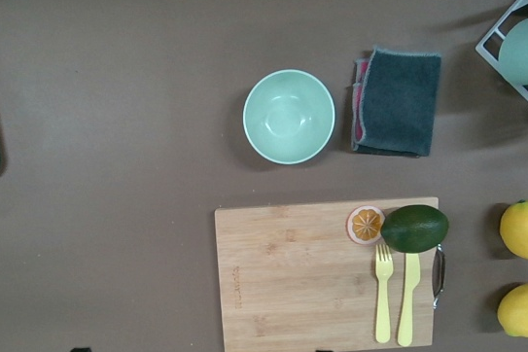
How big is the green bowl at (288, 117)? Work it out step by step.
Real size ≈ 12.0 cm
Edges: (288, 70), (288, 163)
Size in the image = 163 - 70 = 93 px
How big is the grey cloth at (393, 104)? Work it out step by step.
Real size ≈ 14.0 cm
Edges: (389, 154), (399, 52)
Size in the image = sqrt((399 - 389)^2 + (154 - 52)^2) = 102 px
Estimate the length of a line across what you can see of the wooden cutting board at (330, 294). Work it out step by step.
Real size ≈ 23.5 cm
Edges: (325, 203), (334, 350)
Size in the image = sqrt((334 - 325)^2 + (350 - 203)^2) = 147 px
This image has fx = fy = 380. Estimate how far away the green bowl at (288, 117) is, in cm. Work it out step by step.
Distance from the camera = focal length * real size / size in the image = 380 * 12.0 / 93 = 49.0 cm
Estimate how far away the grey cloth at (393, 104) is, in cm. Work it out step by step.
Distance from the camera = focal length * real size / size in the image = 380 * 14.0 / 102 = 52.2 cm
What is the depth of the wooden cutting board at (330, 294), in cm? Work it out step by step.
Distance from the camera = focal length * real size / size in the image = 380 * 23.5 / 147 = 60.7 cm
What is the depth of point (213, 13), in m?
0.519
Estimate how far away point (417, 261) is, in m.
0.563
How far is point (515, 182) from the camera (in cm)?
55.7
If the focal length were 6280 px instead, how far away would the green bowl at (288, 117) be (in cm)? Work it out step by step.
Distance from the camera = focal length * real size / size in the image = 6280 * 12.0 / 93 = 810.3 cm
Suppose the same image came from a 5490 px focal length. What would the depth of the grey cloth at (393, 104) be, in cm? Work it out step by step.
Distance from the camera = focal length * real size / size in the image = 5490 * 14.0 / 102 = 753.5 cm
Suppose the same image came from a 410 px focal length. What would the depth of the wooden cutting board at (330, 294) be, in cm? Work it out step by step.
Distance from the camera = focal length * real size / size in the image = 410 * 23.5 / 147 = 65.5 cm
